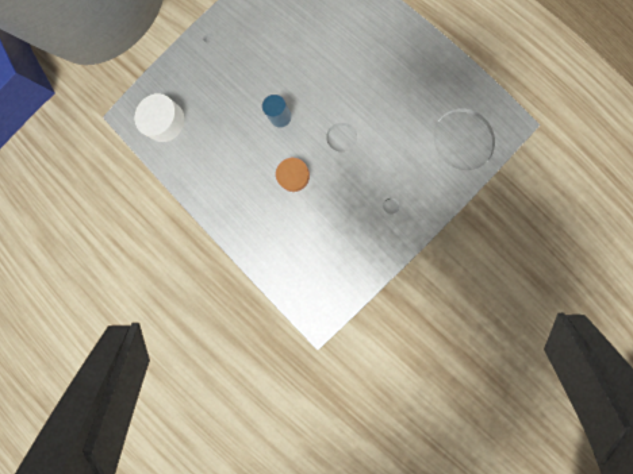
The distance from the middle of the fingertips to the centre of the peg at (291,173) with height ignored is 7 centimeters.
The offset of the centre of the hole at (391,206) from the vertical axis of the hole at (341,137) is 5 centimeters.
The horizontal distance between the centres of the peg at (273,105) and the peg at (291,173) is 4 centimeters.
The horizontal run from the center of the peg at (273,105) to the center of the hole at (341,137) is 4 centimeters.
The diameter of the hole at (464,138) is 4 centimeters.
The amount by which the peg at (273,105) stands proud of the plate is 2 centimeters.
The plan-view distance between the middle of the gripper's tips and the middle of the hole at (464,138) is 10 centimeters.
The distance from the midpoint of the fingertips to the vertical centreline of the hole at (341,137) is 8 centimeters.
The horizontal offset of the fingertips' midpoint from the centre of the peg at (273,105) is 10 centimeters.
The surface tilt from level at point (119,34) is 85°.
